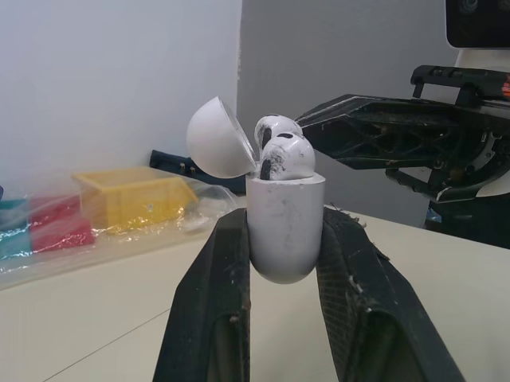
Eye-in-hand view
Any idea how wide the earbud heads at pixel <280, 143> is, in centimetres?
1.4 centimetres
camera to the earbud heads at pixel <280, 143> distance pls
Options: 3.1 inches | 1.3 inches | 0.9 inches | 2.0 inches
3.1 inches
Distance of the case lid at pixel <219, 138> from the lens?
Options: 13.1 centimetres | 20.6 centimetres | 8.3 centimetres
8.3 centimetres
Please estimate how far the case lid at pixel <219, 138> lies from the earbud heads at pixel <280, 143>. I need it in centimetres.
1.7 centimetres
